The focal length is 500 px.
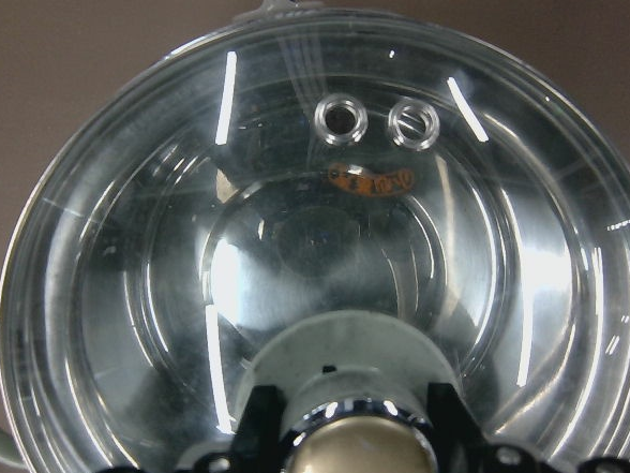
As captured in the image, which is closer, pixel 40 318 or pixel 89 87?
pixel 40 318

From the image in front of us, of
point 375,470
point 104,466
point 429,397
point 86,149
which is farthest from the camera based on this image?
point 104,466

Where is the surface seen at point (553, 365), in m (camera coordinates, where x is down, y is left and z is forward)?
(0.053, -0.098, 0.206)

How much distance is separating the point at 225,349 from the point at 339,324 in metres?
0.082

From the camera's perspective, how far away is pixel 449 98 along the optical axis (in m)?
0.188

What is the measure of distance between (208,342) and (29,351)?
68mm

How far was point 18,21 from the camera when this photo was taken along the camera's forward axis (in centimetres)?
28.0

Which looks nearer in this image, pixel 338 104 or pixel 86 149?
pixel 86 149

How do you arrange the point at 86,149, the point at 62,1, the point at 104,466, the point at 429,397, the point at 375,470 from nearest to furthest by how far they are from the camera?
the point at 375,470 → the point at 429,397 → the point at 86,149 → the point at 104,466 → the point at 62,1

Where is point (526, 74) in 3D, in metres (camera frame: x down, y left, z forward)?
(-0.056, -0.074, 0.173)

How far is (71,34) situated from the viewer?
0.926 ft

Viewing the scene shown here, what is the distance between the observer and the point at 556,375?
20.5 centimetres

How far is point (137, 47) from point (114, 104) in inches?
5.31

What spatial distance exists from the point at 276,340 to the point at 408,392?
43 mm

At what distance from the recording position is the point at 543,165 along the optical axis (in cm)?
18.8

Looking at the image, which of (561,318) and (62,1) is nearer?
(561,318)

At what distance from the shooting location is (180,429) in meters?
0.211

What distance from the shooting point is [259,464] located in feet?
0.392

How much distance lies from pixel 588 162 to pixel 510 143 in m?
0.028

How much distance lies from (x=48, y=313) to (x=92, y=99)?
154mm

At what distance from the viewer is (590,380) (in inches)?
7.74

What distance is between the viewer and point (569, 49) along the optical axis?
0.944ft

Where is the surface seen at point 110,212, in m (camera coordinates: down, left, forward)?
(-0.009, 0.078, 0.191)
